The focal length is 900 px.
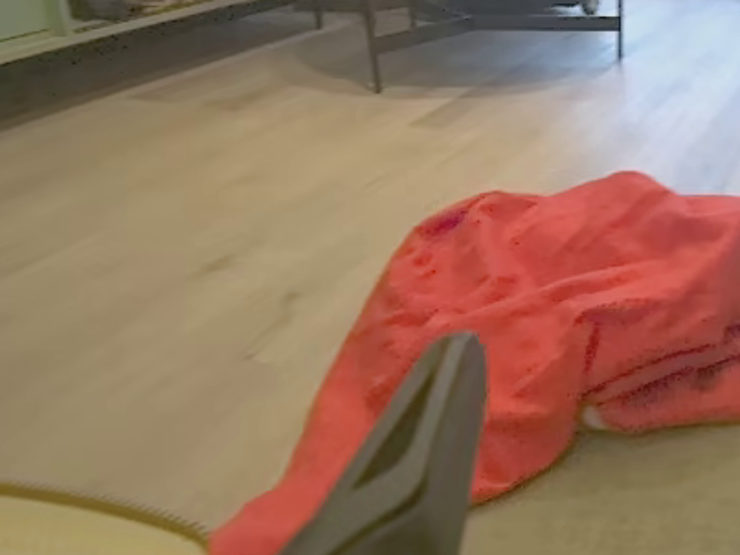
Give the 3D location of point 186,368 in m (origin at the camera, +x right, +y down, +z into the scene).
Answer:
(-0.213, 0.108, 1.210)

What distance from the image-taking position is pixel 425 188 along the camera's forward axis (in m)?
1.614

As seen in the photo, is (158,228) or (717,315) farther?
(158,228)

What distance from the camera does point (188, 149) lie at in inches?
75.98

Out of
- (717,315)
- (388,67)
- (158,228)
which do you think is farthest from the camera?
(388,67)

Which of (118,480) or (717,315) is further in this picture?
(118,480)

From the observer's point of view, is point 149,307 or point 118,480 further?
point 149,307

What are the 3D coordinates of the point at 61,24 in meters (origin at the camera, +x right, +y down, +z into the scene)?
(-0.628, -0.534, 2.103)

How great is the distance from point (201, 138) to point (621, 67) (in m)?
1.009

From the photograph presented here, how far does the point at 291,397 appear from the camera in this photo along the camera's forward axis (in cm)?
112.2

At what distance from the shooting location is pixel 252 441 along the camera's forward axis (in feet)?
3.514

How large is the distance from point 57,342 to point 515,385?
3.484 ft

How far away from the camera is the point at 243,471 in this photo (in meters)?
1.026

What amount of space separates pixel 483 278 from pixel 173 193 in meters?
1.376

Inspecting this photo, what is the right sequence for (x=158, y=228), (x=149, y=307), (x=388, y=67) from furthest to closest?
1. (x=388, y=67)
2. (x=158, y=228)
3. (x=149, y=307)

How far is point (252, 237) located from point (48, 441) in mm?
488

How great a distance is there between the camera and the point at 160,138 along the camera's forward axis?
79.16 inches

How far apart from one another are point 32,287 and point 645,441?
1.249 m

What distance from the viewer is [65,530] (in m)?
0.754

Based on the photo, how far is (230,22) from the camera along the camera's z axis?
9.823 ft

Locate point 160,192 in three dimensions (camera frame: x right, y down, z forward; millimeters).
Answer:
(-350, -152, 1722)

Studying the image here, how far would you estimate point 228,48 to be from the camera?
267.1 centimetres

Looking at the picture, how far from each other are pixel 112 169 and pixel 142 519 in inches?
48.80
